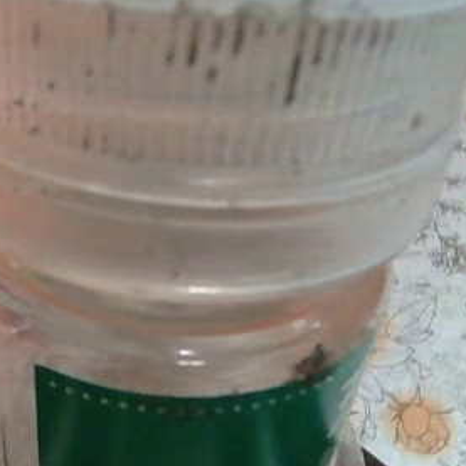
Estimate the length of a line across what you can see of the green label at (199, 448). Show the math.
Actual size ≈ 3.8 cm
Edge pixels: (40, 464), (336, 435)
Apparent size = sqrt((336 - 40)^2 + (464 - 435)^2) = 297 px
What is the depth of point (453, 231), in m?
0.284
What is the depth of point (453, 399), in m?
0.229
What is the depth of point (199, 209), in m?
0.059
